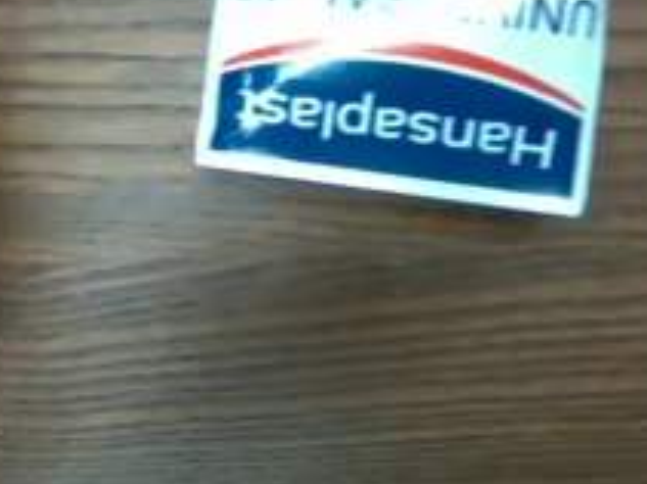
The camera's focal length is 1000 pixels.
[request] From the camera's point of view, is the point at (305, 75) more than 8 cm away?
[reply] Yep.
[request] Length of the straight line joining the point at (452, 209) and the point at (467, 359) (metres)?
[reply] Roughly 0.037 m.
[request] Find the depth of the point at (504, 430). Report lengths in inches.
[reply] Roughly 9.9 in.
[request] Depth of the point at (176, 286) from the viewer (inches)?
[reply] Roughly 9.6 in.
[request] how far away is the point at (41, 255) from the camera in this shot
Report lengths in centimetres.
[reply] Roughly 24.3 cm.
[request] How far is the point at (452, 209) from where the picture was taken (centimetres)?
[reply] Roughly 24.4 cm.
